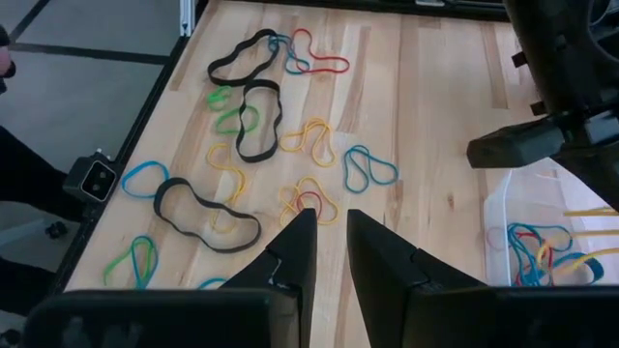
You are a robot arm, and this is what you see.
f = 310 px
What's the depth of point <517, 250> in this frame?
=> 36.7 centimetres
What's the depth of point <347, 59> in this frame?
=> 52.8 centimetres
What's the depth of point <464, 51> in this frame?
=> 53.0 centimetres
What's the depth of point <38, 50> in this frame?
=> 180.1 centimetres
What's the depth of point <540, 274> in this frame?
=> 35.2 centimetres
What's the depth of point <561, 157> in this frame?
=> 23.3 centimetres
